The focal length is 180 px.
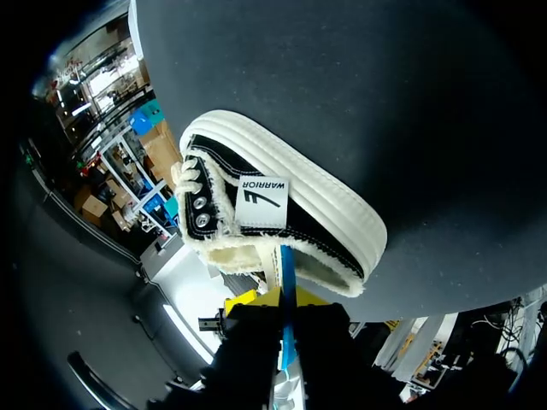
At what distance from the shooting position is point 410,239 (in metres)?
0.107

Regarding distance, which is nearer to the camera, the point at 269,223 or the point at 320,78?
the point at 320,78

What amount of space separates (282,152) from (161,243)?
3686mm

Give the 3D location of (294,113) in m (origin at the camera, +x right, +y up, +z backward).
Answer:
(0.007, 0.071, -0.108)

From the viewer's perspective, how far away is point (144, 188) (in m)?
2.007

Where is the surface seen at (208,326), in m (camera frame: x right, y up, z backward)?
(-0.091, -0.131, -0.173)

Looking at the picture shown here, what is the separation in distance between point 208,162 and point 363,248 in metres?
0.138

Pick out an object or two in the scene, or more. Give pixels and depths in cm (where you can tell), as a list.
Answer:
- shoe [282,201]: 11.3 cm
- blue-edged insole [289,267]

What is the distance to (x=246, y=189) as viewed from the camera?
0.118 metres

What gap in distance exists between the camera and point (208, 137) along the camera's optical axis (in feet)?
0.473

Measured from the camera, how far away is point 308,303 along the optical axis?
8.3 centimetres

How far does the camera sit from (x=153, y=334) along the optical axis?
1.874m

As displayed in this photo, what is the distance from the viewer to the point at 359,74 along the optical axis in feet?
0.198

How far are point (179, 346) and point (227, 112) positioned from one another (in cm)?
321.0

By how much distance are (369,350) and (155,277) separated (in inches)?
136.73

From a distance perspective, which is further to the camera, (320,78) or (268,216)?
(268,216)

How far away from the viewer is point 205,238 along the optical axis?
108mm

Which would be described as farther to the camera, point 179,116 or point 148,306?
point 148,306
